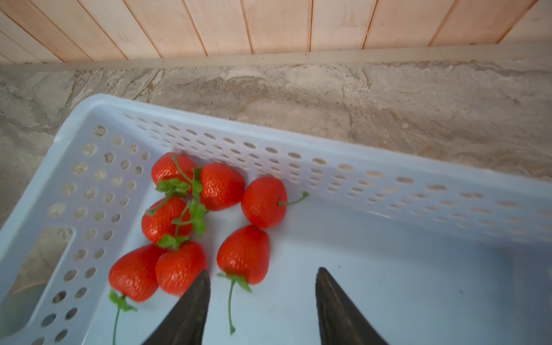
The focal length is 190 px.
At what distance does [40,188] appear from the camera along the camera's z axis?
0.126 m

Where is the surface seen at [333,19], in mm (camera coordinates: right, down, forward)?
(79, -161, 220)

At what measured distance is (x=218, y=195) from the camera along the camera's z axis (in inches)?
6.25

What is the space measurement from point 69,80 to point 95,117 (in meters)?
0.257

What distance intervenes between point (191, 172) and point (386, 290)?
0.179 metres

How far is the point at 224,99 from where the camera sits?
234 mm

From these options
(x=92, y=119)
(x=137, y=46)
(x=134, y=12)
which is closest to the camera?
(x=92, y=119)

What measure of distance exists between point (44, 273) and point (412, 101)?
1.343 ft

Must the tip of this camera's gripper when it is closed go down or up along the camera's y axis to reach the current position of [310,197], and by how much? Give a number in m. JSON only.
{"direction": "up", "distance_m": 0.028}

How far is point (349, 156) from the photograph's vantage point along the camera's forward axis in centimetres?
10.4

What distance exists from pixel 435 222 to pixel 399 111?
0.102 metres

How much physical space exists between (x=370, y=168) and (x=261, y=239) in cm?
9.1

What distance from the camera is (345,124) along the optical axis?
7.66 inches

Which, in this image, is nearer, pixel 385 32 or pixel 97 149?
pixel 97 149

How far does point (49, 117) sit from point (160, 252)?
29.4 cm

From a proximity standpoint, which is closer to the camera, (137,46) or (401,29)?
(401,29)

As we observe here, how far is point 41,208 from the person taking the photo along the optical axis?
0.127 metres

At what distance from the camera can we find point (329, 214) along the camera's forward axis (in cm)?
16.8

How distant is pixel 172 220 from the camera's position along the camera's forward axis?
156 mm

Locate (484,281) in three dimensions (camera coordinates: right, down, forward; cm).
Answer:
(15.6, 7.3, 13.7)

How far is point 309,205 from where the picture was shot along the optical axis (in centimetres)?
17.3

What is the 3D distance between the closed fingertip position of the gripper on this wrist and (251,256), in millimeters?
46

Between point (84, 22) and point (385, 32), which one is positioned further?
point (84, 22)

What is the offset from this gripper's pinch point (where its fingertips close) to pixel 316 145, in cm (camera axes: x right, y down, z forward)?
(2.8, -6.4, 1.1)

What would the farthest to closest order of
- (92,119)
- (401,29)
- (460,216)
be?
(401,29) → (92,119) → (460,216)

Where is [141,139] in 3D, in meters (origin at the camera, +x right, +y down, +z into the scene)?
(-0.117, -0.027, 0.182)

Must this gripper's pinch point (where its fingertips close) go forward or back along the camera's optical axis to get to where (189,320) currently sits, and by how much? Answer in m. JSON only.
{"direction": "back", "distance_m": 0.025}
